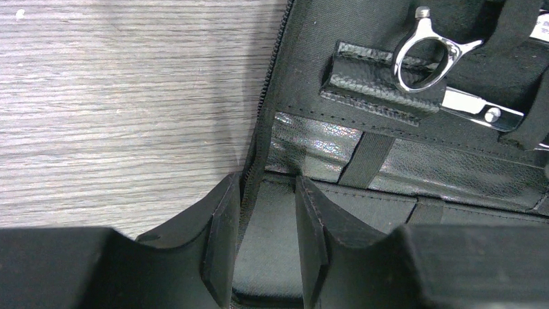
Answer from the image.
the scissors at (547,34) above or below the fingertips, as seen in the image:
Above.
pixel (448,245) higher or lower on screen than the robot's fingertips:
Lower.
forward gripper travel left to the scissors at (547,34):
1.4 in.
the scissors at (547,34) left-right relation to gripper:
Right.
